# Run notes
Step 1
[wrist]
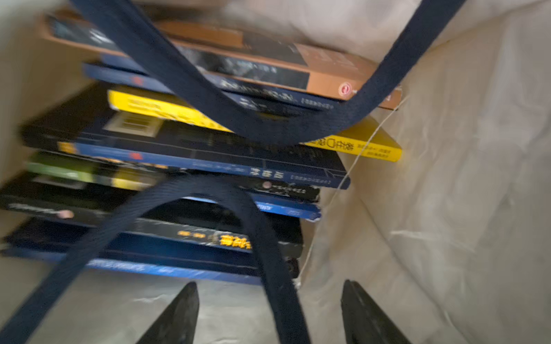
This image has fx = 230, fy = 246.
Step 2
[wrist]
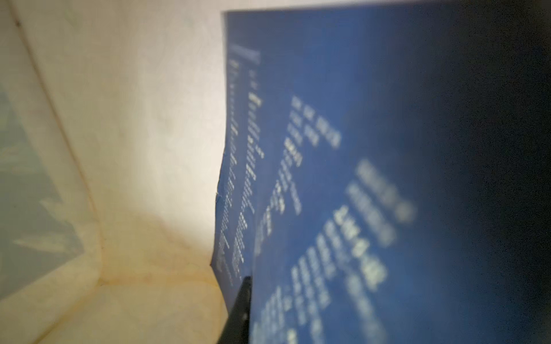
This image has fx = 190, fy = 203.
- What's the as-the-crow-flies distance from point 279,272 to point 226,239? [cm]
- Somewhere around 8.2 cm.
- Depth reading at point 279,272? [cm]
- Estimated at 10.5 cm.
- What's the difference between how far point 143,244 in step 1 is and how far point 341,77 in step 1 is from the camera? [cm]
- Looks like 4.2 cm.
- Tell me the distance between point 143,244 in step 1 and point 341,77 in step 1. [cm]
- It's about 17.4 cm.
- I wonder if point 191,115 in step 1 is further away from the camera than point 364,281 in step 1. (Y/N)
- N
